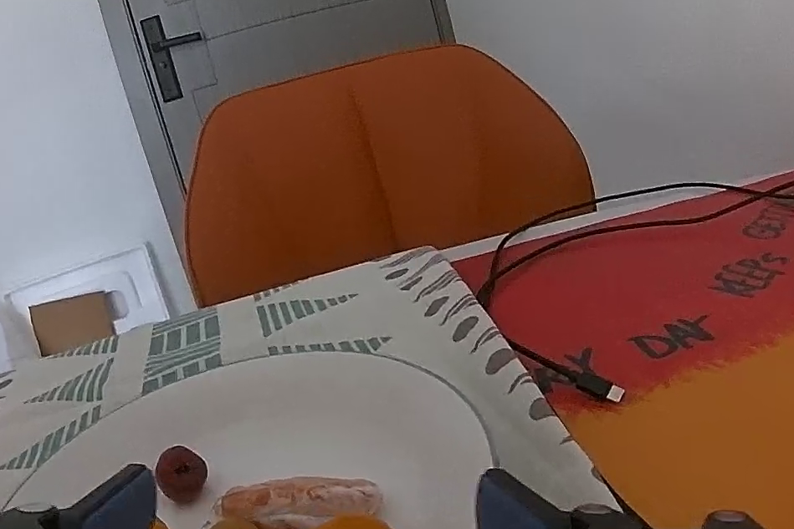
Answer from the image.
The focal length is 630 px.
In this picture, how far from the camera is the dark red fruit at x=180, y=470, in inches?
10.5in
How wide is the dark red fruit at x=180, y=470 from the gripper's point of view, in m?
0.023m
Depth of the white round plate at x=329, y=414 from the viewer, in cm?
27.6cm
